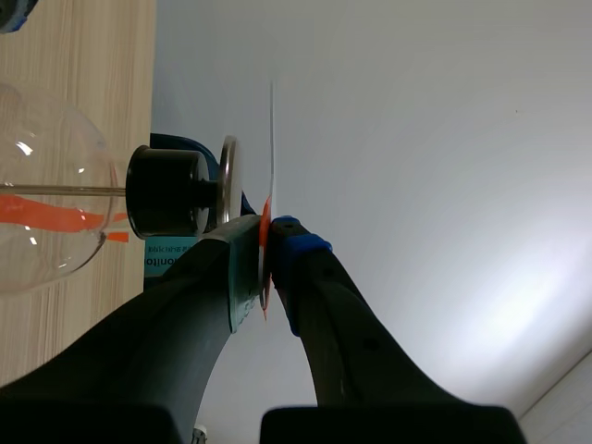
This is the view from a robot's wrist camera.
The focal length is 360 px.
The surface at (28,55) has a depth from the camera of 0.249m.
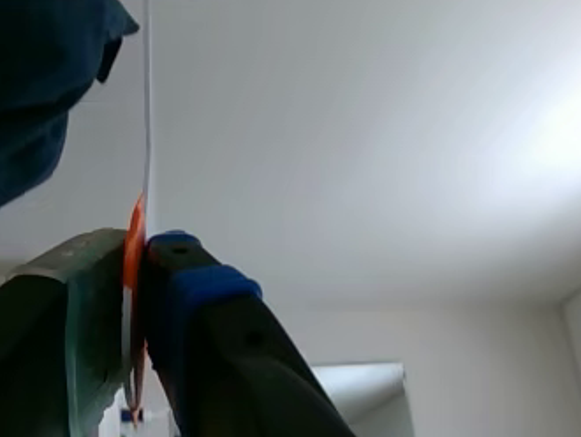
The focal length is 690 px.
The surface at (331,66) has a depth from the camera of 1.370m.
